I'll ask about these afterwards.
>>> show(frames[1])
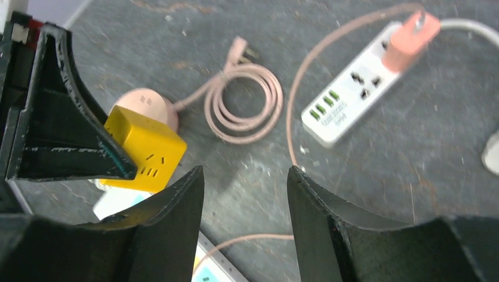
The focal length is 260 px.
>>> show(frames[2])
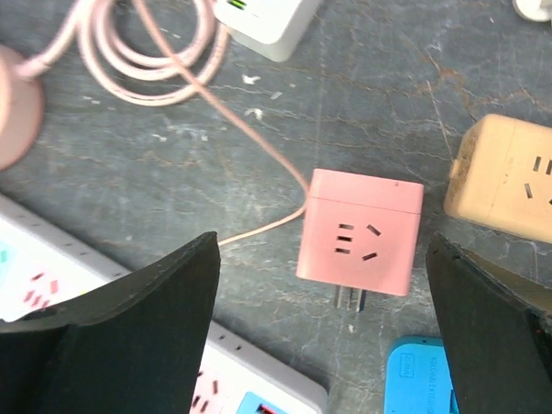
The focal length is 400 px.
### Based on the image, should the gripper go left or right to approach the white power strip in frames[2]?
Left.

